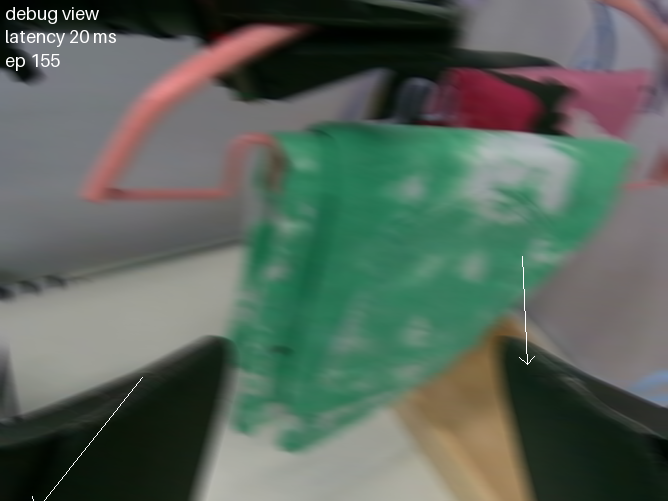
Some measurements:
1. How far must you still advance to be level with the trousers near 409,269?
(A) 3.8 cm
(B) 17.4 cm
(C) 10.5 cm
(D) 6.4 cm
(C)
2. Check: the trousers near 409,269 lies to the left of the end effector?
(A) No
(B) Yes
(A)
